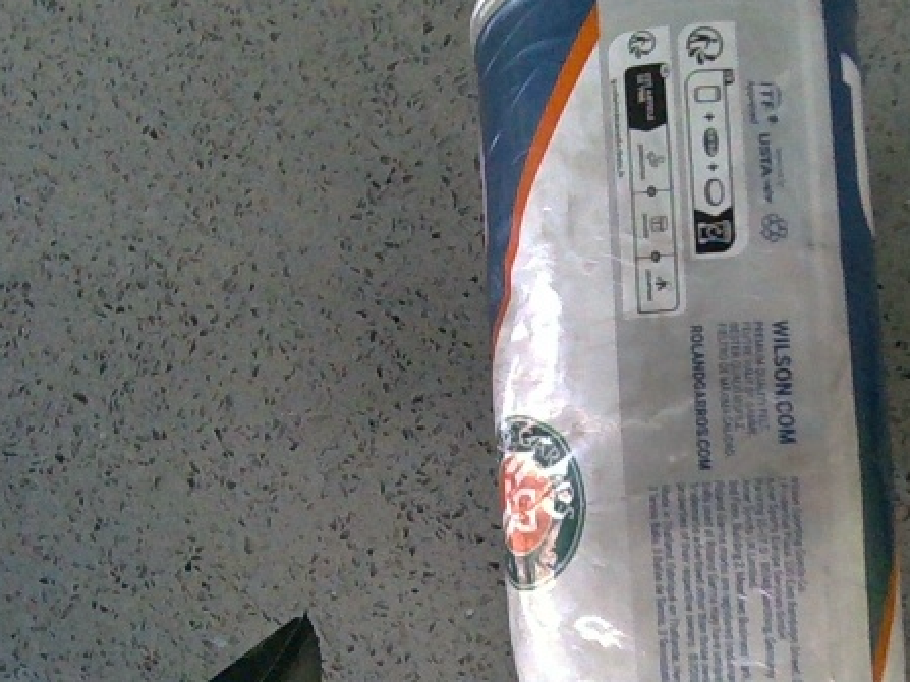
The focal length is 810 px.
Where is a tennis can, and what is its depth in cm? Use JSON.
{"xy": [695, 477], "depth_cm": 12.8}
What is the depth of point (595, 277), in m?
0.131
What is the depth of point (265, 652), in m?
0.091
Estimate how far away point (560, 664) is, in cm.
13.4
